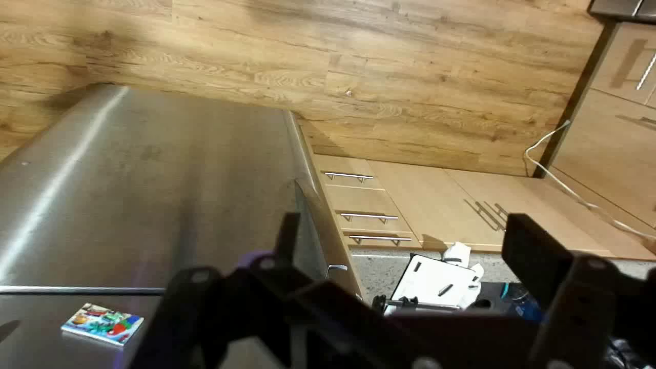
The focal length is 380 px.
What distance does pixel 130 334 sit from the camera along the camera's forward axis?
0.500 m

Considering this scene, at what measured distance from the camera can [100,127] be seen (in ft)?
3.364

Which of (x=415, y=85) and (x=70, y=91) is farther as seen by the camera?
(x=415, y=85)

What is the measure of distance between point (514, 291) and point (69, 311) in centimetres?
139.2

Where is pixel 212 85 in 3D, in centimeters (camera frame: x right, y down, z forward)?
(-44.8, -37.9, 142.2)

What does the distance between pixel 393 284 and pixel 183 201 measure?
2.126 ft

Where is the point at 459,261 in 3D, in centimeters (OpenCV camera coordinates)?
(38.5, 22.7, 112.7)

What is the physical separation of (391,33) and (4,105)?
140.9 cm

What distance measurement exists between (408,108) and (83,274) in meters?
1.356

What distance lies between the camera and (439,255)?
1.116 m

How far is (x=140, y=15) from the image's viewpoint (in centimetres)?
126.0

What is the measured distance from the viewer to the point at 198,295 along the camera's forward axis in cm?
9.9

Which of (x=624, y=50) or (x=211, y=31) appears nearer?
(x=211, y=31)

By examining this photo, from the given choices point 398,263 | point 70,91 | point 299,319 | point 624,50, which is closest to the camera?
point 299,319

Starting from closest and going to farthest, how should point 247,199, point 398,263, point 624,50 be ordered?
point 247,199, point 398,263, point 624,50

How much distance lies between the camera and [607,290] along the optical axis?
0.320ft

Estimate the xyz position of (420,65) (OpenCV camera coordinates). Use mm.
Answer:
(367, -493, 1543)

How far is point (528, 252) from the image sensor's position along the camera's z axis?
0.141 m

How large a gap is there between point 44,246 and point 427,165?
1.504m

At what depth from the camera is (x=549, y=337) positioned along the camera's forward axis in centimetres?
7.6

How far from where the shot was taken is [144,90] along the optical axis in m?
1.362

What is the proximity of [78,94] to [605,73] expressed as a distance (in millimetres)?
2108

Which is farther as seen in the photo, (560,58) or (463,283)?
(560,58)
